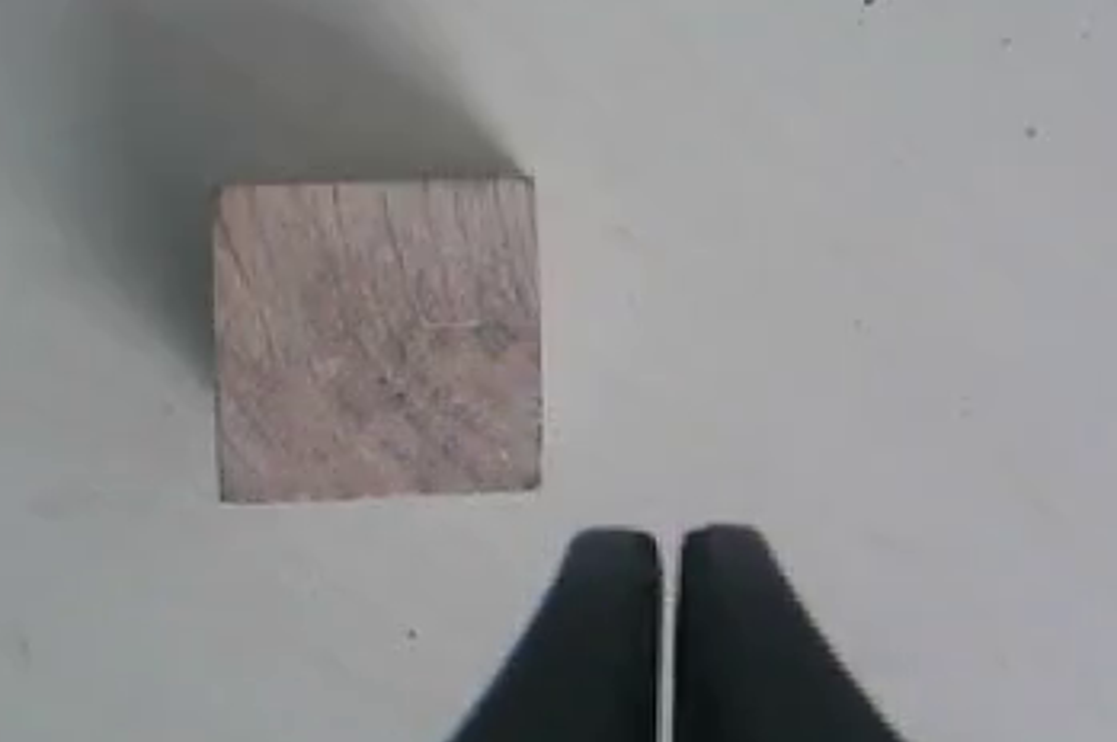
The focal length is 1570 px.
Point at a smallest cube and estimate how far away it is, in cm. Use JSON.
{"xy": [382, 334], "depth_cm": 18.5}
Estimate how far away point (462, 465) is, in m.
0.19
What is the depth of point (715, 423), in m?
0.23
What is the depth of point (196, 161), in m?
0.23
